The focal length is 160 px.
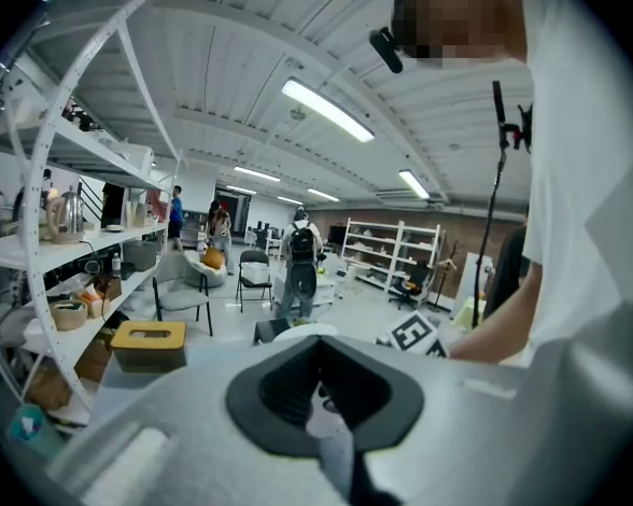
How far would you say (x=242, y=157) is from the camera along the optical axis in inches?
146.33

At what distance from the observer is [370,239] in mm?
5035

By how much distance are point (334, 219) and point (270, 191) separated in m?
2.535

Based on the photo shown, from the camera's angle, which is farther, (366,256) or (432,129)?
(366,256)

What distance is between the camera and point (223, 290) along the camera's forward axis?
8.140ft

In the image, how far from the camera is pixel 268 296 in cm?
266.2

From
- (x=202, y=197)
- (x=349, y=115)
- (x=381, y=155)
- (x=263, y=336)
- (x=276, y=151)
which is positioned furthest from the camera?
(x=202, y=197)

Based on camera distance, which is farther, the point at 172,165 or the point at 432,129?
the point at 172,165

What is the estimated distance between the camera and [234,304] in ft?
7.114

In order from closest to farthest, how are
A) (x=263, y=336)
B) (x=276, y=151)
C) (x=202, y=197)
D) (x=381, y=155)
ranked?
1. (x=263, y=336)
2. (x=381, y=155)
3. (x=276, y=151)
4. (x=202, y=197)

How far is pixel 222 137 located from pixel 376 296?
4.962m

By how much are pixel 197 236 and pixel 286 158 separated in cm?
355.5

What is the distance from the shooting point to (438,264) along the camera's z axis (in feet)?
11.120

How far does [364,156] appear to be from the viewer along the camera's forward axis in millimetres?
2903

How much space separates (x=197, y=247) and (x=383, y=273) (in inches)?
226.96

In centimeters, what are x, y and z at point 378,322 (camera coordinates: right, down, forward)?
(102.6, 114.7, 246.6)

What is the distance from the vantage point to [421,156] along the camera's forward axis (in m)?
2.077

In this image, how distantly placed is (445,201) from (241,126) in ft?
15.221

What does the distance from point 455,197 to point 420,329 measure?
464.3 cm

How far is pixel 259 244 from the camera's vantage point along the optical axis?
199.12 inches

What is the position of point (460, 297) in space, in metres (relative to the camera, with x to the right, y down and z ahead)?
(3.056, 0.933, 2.724)

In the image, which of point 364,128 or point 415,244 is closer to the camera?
point 364,128

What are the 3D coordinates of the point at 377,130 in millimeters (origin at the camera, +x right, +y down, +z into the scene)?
(906, -1824, 2015)
